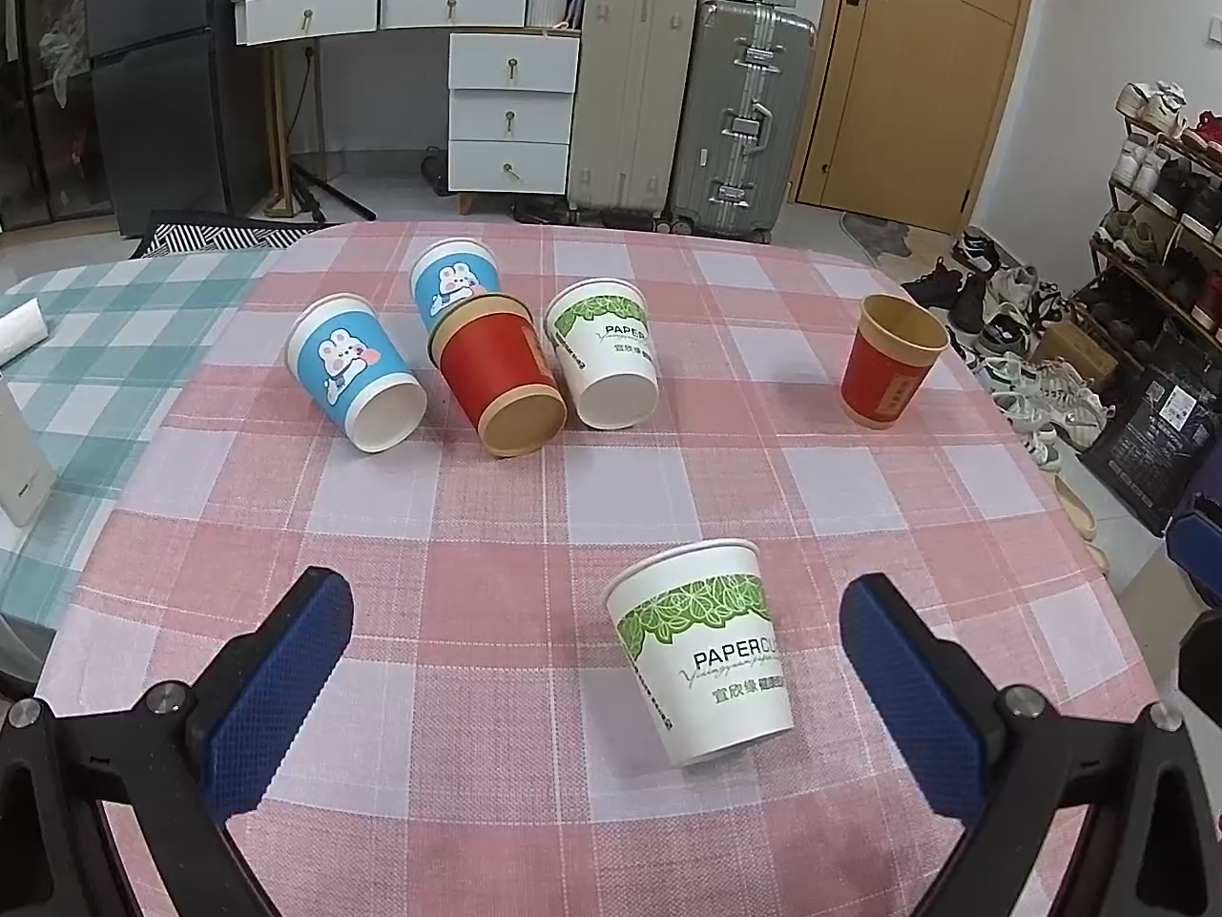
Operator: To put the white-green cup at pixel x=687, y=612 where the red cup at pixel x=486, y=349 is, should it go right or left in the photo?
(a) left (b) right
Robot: a
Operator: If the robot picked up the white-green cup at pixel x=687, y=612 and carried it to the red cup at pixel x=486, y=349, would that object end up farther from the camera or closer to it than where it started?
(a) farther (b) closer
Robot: a
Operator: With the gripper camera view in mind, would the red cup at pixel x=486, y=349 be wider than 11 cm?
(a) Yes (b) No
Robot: b
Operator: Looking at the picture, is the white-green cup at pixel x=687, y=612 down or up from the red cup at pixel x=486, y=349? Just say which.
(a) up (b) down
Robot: b
